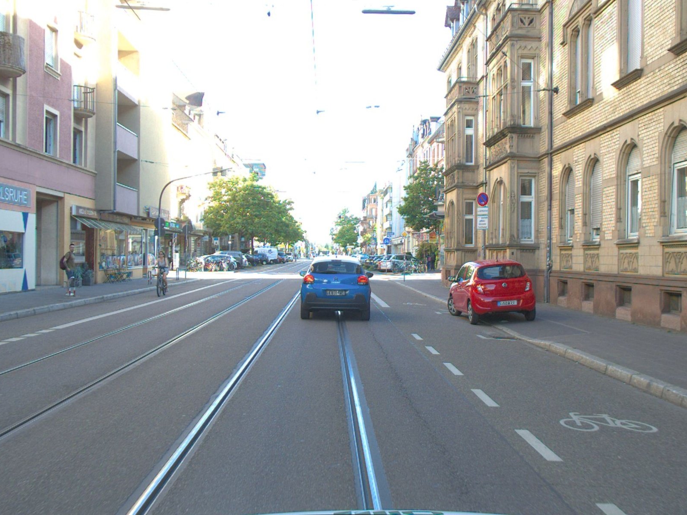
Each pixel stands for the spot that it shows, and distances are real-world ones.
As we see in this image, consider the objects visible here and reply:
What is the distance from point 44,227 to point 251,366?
21322 mm

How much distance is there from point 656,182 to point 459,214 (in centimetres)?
1729

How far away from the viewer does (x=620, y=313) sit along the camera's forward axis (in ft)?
54.2

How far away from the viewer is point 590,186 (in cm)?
1898

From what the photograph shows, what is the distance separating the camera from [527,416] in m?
6.77

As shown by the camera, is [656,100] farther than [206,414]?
Yes

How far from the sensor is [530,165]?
2280 centimetres

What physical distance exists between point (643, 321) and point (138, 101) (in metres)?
29.5

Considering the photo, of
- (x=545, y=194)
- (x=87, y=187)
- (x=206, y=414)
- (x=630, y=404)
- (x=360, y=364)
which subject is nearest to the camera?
(x=206, y=414)

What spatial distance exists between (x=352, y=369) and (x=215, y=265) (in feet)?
165

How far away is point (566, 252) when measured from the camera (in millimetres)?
20667

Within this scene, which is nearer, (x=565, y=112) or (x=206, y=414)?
(x=206, y=414)

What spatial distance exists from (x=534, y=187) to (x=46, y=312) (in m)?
15.5

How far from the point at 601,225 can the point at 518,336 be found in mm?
5439

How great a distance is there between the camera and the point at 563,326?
50.0 ft

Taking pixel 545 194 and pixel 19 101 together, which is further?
pixel 19 101

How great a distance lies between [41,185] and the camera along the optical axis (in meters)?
26.3

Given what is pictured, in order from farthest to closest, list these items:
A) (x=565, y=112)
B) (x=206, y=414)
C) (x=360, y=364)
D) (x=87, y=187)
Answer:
(x=87, y=187), (x=565, y=112), (x=360, y=364), (x=206, y=414)

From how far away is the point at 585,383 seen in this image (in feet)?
29.0

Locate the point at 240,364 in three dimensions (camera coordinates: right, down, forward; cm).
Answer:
(-145, 143, 980)

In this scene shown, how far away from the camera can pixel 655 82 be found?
14932mm

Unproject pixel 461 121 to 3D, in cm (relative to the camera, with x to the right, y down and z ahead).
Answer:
(550, -604, 3213)

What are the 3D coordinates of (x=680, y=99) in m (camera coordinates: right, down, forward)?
(6.79, -3.03, 13.86)
